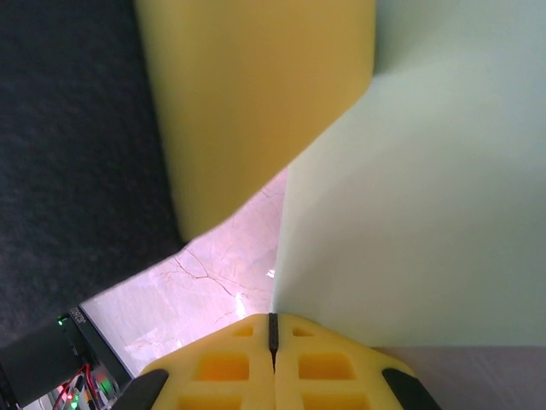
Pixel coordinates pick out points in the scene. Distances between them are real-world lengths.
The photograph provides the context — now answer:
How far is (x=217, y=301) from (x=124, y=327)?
145mm

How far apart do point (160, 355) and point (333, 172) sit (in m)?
0.169

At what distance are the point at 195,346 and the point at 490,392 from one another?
0.056 meters

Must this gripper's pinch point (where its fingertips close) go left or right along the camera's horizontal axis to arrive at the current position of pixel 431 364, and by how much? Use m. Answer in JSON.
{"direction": "right", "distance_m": 0.030}

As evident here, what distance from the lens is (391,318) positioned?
67 mm

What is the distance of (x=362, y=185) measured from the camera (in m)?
0.062

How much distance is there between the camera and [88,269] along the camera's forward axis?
0.028 meters

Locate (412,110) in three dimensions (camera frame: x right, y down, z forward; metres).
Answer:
(0.022, -0.015, 0.052)

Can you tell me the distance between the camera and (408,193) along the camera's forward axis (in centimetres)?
5.6

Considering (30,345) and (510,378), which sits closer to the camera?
(510,378)

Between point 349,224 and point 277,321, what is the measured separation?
33 mm

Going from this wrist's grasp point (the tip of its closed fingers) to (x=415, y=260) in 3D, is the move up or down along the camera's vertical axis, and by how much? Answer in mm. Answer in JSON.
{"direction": "up", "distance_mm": 25}

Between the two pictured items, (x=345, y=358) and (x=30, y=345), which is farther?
(x=30, y=345)

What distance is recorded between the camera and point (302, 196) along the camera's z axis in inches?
2.90

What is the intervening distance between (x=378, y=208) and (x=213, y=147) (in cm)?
4.3

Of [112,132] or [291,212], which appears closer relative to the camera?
[112,132]

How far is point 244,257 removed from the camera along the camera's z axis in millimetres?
97

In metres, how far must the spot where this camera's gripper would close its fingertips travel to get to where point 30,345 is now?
0.303

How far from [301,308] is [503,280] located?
4.7 centimetres

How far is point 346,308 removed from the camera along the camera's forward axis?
0.245 ft

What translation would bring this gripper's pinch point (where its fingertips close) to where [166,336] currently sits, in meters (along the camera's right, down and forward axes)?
(-0.053, 0.030, 0.074)

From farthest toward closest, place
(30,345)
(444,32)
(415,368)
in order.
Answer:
(30,345) → (415,368) → (444,32)

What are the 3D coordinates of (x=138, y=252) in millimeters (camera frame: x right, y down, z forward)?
(-11, 4, 29)

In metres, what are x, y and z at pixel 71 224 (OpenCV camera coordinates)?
(-0.016, 0.001, 0.026)

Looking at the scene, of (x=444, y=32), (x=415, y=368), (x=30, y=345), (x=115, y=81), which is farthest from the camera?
(x=30, y=345)

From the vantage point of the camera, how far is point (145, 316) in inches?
7.20

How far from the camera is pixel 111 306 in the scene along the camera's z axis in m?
0.233
